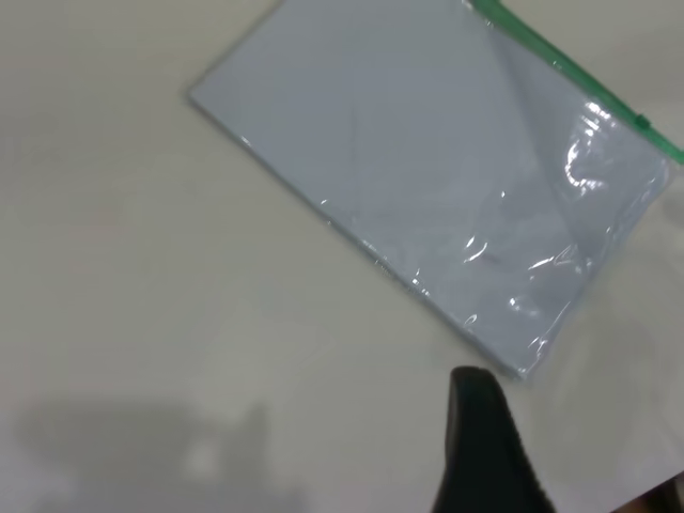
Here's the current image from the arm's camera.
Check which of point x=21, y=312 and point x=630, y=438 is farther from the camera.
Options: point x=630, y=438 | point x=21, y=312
point x=630, y=438

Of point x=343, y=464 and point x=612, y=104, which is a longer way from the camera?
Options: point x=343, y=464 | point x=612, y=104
point x=612, y=104

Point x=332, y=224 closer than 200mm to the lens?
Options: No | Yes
No

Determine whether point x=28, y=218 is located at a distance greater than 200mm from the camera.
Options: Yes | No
Yes

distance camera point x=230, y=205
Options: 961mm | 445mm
445mm

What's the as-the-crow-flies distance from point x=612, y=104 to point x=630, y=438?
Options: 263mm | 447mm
263mm

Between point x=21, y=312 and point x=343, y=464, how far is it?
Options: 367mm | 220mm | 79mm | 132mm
220mm

